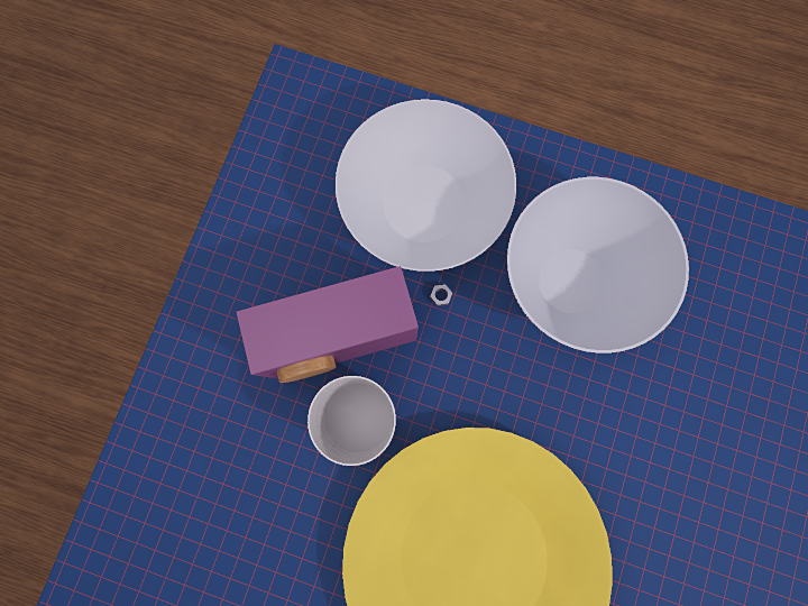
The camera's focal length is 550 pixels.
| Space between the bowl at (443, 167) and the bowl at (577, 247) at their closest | 0.8 cm |
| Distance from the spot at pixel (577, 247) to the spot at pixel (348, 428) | 24.1 cm |
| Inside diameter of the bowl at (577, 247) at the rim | 12.7 cm |
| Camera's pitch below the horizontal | 80° |
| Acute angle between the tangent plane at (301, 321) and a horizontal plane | 0° |
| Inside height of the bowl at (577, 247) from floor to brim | 6.4 cm |
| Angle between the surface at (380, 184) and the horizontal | 48° |
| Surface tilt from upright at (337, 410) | 90° |
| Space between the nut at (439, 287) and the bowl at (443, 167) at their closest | 2.7 cm |
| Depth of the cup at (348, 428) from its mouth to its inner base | 6.0 cm |
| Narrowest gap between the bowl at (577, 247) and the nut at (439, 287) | 5.5 cm |
